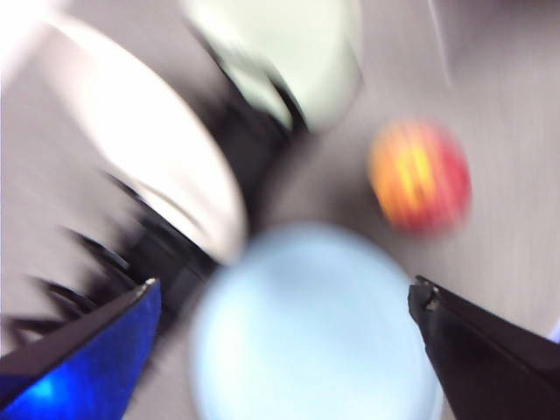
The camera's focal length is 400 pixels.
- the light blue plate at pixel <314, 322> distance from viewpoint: 34.0 cm
